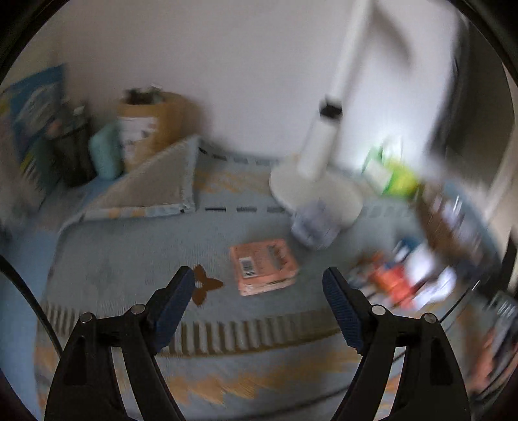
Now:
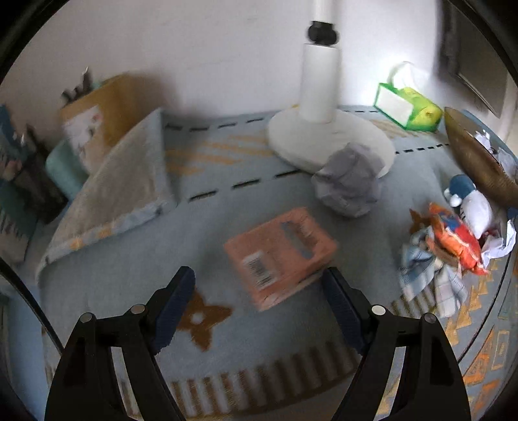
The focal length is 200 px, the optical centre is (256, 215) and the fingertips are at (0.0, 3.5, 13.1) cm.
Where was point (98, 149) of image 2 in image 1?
[143, 148]
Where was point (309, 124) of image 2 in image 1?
[301, 177]
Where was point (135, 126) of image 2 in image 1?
[179, 142]
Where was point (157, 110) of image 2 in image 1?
[198, 136]
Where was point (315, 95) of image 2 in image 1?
[311, 156]
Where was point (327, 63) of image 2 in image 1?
[326, 134]
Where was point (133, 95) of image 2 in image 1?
[181, 117]
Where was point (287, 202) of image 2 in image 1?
[272, 230]
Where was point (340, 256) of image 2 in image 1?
[299, 274]
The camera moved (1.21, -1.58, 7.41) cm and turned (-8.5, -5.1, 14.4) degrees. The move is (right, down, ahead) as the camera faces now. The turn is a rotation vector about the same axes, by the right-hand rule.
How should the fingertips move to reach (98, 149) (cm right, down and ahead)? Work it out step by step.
Same point in image 1: (143, 148)
Lens distortion: too large to triangulate
Estimated depth: about 14.1 cm
Right of the camera: about -15.5 cm
Down from the camera: about -6.5 cm
From the fingertips = (right, down, depth) - fingertips = (-15.5, -6.5, 14.1) - (0.0, 3.5, 13.1) = (-15.5, -10.0, 1.0) cm
Would closing now pinch that exact spot? no
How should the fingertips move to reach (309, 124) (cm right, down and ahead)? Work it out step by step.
Same point in image 1: (301, 177)
Lens distortion: too large to triangulate
Estimated depth: about 21.2 cm
Right of the camera: about 6.2 cm
Down from the camera: about -10.8 cm
From the fingertips = (right, down, depth) - fingertips = (6.2, -10.8, 21.2) - (0.0, 3.5, 13.1) = (6.2, -14.3, 8.1) cm
Would closing now pinch that exact spot? no
